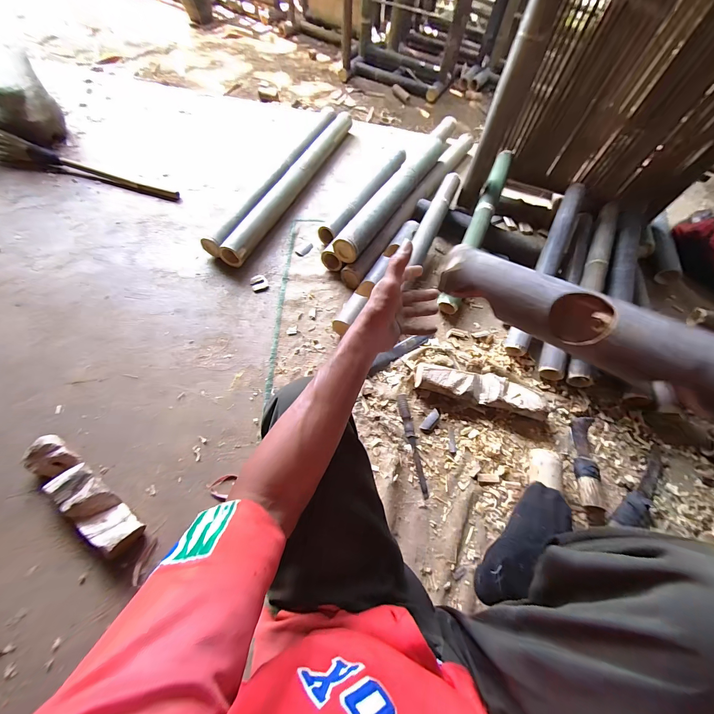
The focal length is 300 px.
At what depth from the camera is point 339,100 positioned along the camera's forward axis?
1.925m

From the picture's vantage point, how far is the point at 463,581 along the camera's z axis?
2.003ft

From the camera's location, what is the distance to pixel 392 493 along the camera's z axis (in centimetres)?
66.6

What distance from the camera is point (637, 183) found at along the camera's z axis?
101.4cm

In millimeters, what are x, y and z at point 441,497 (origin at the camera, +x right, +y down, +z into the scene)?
(191, 316, 683)

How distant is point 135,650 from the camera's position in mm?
177

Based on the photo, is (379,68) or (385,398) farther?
(379,68)

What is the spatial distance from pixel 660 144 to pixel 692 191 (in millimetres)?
682

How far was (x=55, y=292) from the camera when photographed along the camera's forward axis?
85.0 centimetres

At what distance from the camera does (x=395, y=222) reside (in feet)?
3.389

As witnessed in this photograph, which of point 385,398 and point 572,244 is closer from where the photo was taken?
point 385,398

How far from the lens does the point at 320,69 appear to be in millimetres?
2062

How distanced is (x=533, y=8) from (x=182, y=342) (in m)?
1.167

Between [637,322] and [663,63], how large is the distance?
1038 millimetres

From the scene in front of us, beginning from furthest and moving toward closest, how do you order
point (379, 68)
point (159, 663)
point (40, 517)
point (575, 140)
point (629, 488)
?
point (379, 68) > point (575, 140) > point (629, 488) > point (40, 517) > point (159, 663)

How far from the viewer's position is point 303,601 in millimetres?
363

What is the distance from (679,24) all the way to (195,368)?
58.74 inches

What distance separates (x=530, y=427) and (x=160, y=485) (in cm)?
88.3

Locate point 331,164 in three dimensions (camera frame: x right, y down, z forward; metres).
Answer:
(-0.109, -0.821, 1.299)

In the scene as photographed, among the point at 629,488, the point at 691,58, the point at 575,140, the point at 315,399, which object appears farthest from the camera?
the point at 575,140

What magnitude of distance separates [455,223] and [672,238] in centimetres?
75.7

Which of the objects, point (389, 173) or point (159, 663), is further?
point (389, 173)

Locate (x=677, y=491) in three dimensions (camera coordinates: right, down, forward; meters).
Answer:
(0.752, 0.316, 0.713)
